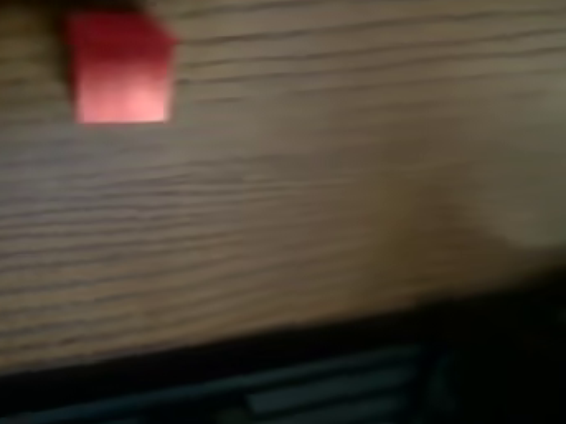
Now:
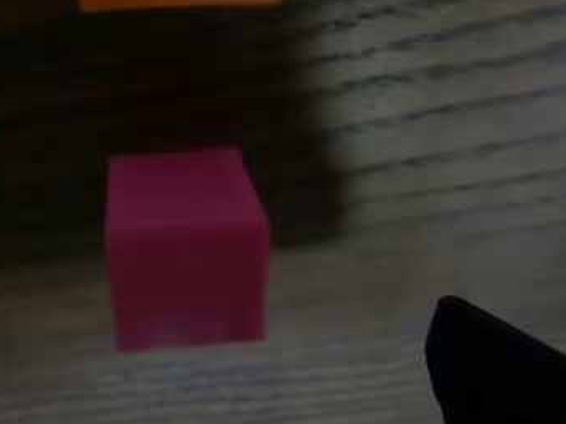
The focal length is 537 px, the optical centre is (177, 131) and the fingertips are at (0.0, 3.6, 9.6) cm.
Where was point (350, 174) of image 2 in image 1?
[215, 39]
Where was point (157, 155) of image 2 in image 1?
[100, 13]
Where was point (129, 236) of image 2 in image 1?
[90, 45]
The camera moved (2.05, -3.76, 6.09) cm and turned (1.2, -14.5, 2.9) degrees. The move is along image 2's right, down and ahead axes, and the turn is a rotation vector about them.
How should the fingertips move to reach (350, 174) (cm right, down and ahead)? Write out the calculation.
Match in image 1: (215, 39)
Lens distortion: small
Without the rotation = (215, 39) rotated by (-1.2, 14.5, -2.9) degrees = (352, 41)
Disparity in y = 41 - 174 = -133 px
Pixels from centre = 41 - 131 = -90 px
Depth = (focal length * move down - pixels from centre * move ahead) / disparity = (537 * (-3.76) - (-90) * 6.09) / (-133) = (-2019.12 - (-548.1)) / (-133) = -1471.02 / (-133) = 11.1 cm
Right of the camera = (x - centre x) * depth / focal length = (350 - 177) * 11.1 / 537 = 3.6 cm
Down from the camera = (y - centre y) * depth / focal length = (174 - 131) * 11.1 / 537 = 0.9 cm
From the fingertips = (right, down, depth) - fingertips = (3.6, 0.9, 11.1) - (0.0, 3.6, 9.6) = (3.6, -2.7, 1.5) cm
Between the fingers? no
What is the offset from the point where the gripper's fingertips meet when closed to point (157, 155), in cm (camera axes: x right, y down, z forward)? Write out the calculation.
Match in image 1: (100, 13)
Lens distortion: small
Without the rotation = (100, 13) rotated by (-1.2, 14.5, -2.9) degrees = (231, 26)
Disparity in y = 26 - 155 = -129 px
Pixels from centre = 26 - 131 = -105 px
Depth = (focal length * move down - pixels from centre * move ahead) / disparity = (537 * (-3.76) - (-105) * 6.09) / (-129) = (-2019.12 - (-639.45)) / (-129) = -1379.67 / (-129) = 10.7 cm
Right of the camera = (x - centre x) * depth / focal length = (157 - 177) * 10.7 / 537 = -0.4 cm
Down from the camera = (y - centre y) * depth / focal length = (155 - 131) * 10.7 / 537 = 0.5 cm
From the fingertips = (right, down, depth) - fingertips = (-0.4, 0.5, 10.7) - (0.0, 3.6, 9.6) = (-0.4, -3.1, 1.1) cm
Between the fingers? no
